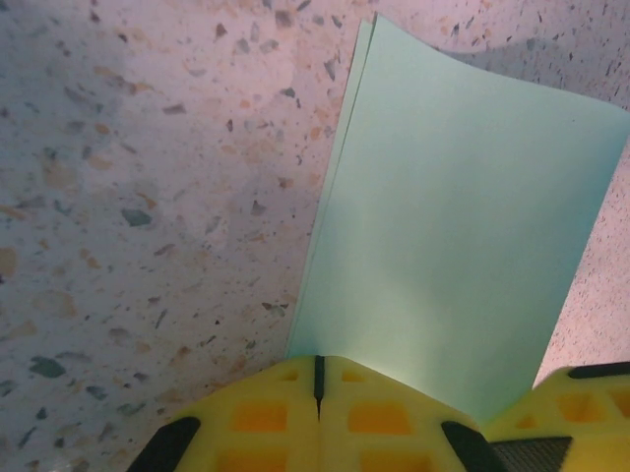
Give the pixel coordinates of the folded paper.
Answer:
column 463, row 226
So how far away from us is the spot at column 250, row 328 in this picture?
Answer:
3.1 in
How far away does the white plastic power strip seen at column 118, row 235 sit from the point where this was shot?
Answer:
no white plastic power strip visible
Okay, the spot at column 282, row 86 versus the spot at column 445, row 163: which one's closer to the camera?
Answer:
the spot at column 282, row 86
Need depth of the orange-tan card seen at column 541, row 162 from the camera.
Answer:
not in view
